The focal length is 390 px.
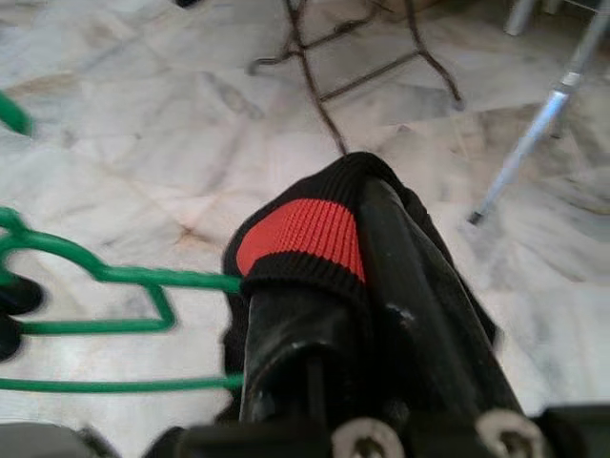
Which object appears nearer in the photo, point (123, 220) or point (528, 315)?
point (528, 315)

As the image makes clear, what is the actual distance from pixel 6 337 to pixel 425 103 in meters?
1.241

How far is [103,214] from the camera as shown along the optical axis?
1052mm

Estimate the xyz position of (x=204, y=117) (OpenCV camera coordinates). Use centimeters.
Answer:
(-32.6, -34.7, 123.4)

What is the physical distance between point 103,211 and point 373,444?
1146 millimetres

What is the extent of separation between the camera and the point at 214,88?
4.305 ft

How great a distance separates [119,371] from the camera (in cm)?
82.4

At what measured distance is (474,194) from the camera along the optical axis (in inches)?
39.67

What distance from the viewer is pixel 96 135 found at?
1226mm

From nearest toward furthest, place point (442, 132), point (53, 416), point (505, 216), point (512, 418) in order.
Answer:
point (512, 418) → point (53, 416) → point (505, 216) → point (442, 132)

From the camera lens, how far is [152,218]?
3.387 feet

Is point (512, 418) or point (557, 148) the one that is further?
point (557, 148)

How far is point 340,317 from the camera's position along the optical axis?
0.284 ft

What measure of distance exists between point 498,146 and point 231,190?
771 millimetres

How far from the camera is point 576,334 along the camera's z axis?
80.5 cm

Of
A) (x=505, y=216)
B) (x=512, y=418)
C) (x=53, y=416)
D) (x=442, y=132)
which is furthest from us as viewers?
(x=442, y=132)

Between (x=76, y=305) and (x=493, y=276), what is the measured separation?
97.6cm

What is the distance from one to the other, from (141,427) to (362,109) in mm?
1026

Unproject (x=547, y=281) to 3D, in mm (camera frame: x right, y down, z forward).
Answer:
(545, 126, 869)

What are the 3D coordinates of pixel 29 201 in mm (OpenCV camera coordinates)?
(-791, -70, 1094)

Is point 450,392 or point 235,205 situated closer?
point 450,392

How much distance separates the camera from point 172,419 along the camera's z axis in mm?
768

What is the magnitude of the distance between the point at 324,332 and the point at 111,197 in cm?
114.4
